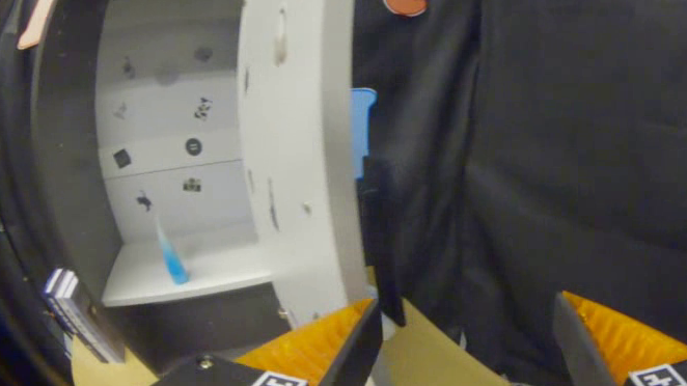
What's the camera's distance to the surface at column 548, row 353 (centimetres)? The surface at column 548, row 353 sits about 108.1 cm away.
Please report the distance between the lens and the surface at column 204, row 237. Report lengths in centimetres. I'd estimate 73.1 cm.
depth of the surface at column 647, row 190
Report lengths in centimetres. 61.1 cm.
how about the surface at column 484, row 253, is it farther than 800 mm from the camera yes
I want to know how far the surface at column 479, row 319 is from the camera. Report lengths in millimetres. About 1393 mm.
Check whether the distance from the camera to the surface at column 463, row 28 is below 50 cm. no
